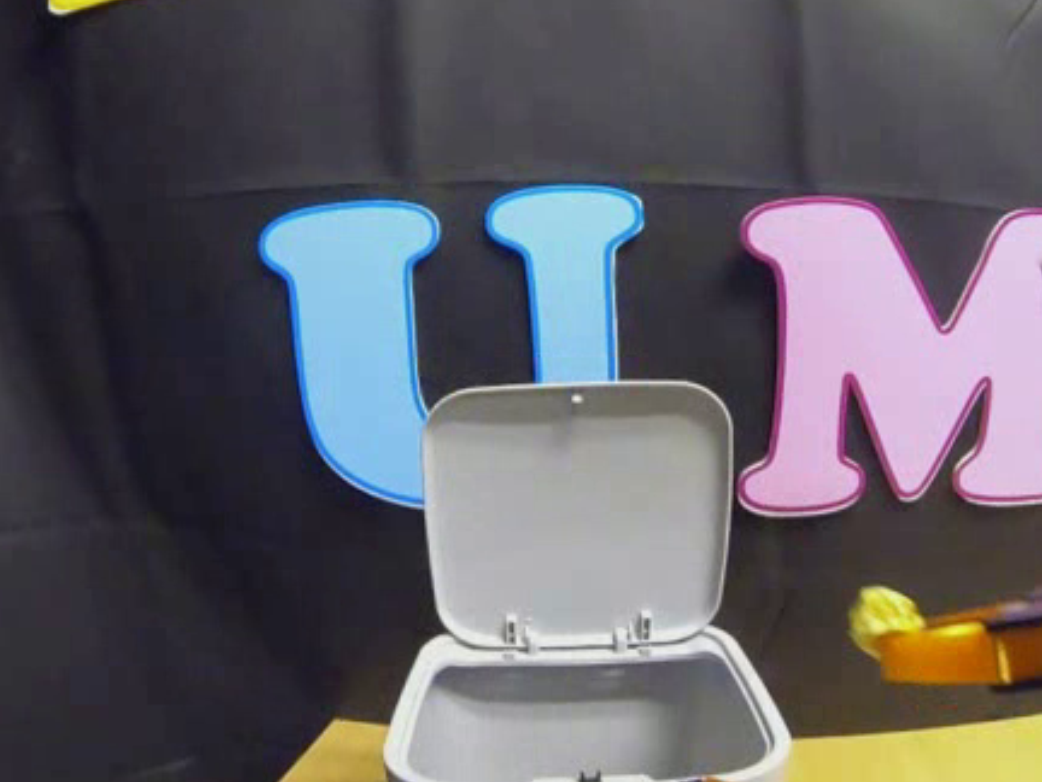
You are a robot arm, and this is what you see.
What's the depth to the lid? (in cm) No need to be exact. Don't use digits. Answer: Forty-eight centimetres
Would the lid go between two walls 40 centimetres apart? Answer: Yes
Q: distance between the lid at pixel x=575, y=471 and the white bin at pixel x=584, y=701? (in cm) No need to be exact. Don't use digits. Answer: Twenty-one centimetres
